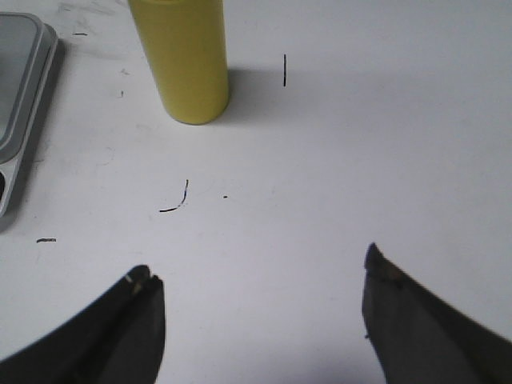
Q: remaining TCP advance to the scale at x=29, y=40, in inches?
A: 10.8 inches along the approach axis.
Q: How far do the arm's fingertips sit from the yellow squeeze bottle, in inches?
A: About 7.9 inches straight-line.
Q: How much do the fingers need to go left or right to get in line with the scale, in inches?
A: Maybe 8.0 inches left.
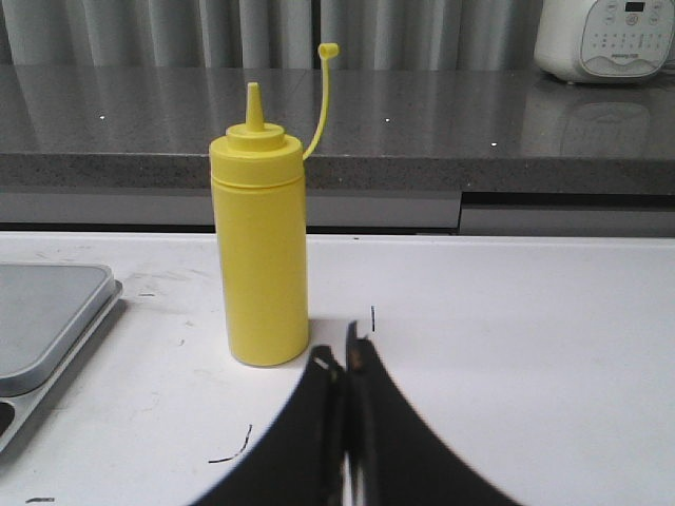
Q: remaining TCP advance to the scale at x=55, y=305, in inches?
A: 10.1 inches along the approach axis.
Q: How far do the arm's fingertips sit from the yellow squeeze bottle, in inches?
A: About 8.9 inches straight-line.
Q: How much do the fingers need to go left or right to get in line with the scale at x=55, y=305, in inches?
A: Maybe 8.6 inches left.
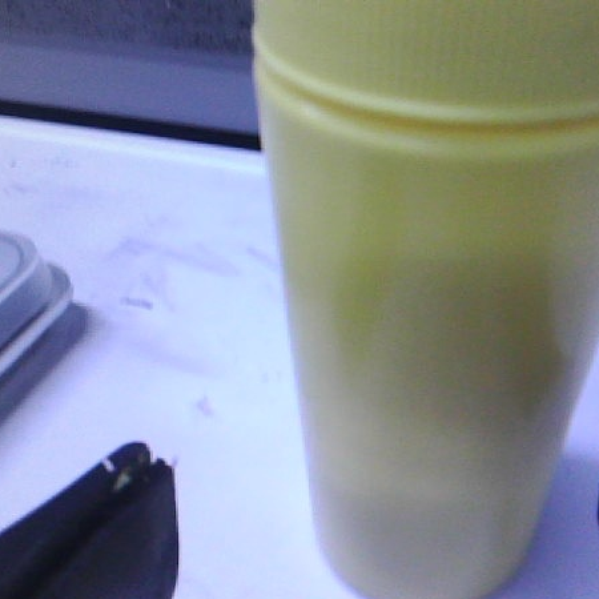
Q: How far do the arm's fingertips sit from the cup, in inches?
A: About 2.5 inches straight-line.
